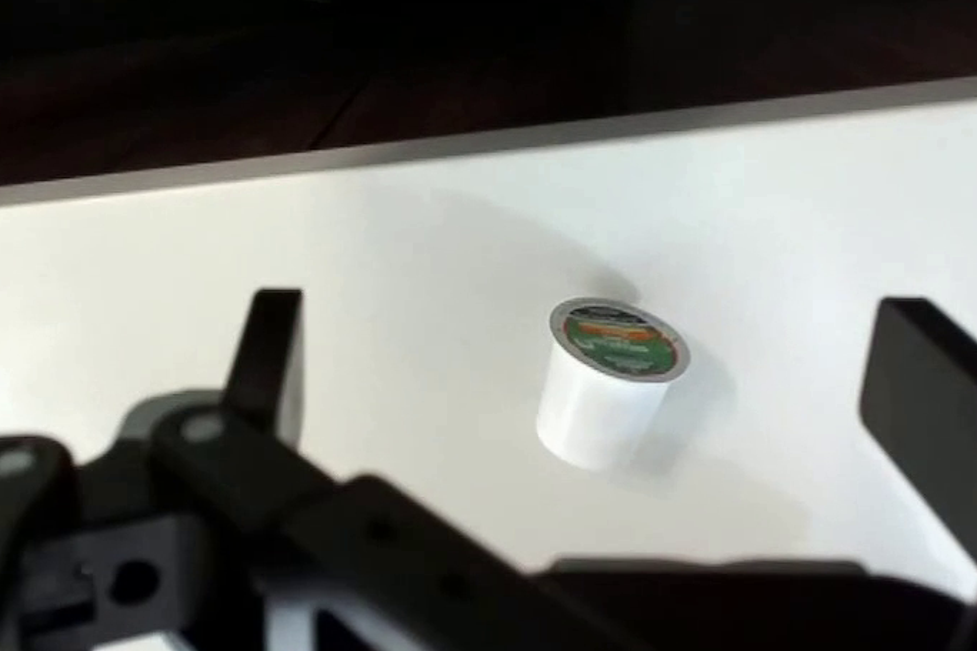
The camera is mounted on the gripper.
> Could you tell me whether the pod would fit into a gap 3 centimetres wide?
Nope.
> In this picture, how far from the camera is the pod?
Around 34.9 centimetres.
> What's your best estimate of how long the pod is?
Around 6.0 centimetres.
